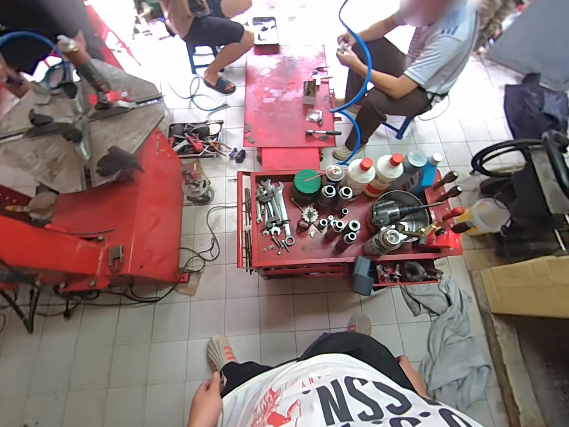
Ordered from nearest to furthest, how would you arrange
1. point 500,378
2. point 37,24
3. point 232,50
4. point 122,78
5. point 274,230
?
point 274,230 → point 122,78 → point 37,24 → point 500,378 → point 232,50

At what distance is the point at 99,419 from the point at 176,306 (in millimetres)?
644

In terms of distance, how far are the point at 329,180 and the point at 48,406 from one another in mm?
1872

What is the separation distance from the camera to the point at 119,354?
137.2 centimetres

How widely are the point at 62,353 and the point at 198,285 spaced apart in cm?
84.7

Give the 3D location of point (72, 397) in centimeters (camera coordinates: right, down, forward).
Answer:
(-113.2, 98.4, 131.1)

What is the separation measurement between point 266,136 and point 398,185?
0.957 meters

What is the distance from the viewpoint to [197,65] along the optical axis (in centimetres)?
216.7

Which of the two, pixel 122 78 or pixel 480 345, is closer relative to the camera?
pixel 122 78

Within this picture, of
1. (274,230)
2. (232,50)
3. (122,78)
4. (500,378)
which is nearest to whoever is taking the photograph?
(274,230)

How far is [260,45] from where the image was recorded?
2.031 metres

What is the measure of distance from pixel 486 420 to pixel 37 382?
245.4cm

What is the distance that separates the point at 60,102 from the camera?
1.062 meters

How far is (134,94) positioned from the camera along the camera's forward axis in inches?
42.58

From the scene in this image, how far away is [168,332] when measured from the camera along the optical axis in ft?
4.628

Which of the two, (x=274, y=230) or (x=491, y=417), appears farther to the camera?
(x=491, y=417)

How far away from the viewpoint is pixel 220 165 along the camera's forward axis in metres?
1.802

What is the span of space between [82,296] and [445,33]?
237.7cm

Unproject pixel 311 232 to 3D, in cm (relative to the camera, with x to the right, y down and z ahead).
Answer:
(10.2, 7.1, 91.6)

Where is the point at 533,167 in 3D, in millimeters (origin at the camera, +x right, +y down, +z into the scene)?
(1207, -223, 1190)

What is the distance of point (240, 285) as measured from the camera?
1502mm

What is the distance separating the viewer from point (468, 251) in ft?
5.682
